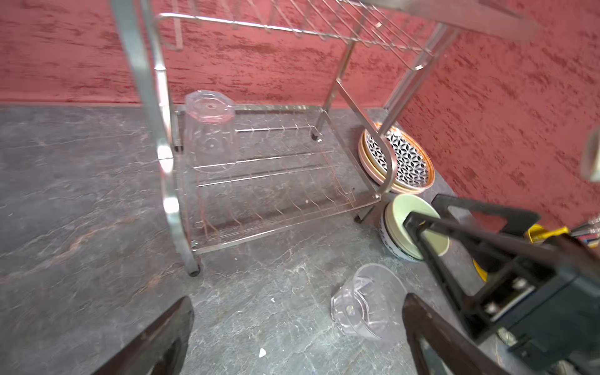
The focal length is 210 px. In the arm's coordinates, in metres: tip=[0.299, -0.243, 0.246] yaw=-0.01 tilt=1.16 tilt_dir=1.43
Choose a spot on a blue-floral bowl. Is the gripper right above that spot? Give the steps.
Blue-floral bowl: at (386, 235)
Where the gripper would land: (243, 348)
Gap right in the picture ≈ 0.224 m
Gap up in the picture ≈ 0.151 m
Picture right, in the arm's axes = (cos(yaw), sin(yaw)) = (cos(-0.01), sin(-0.01)) = (1.000, -0.010)
Picture up, in the arm's axes = (-sin(yaw), cos(yaw)) = (0.010, 1.000)
Move = gap right · picture right + gap up · picture up = 0.224 · (1.000, -0.010) + 0.151 · (0.010, 1.000) = (0.226, 0.149) m
Goal = tip + move = (0.299, -0.243) + (0.226, 0.149) = (0.525, -0.094) m
Distance to move = √(0.226² + 0.149²) = 0.271 m
Lined up (within 0.02 m)? 0.271 ≥ 0.02, so no
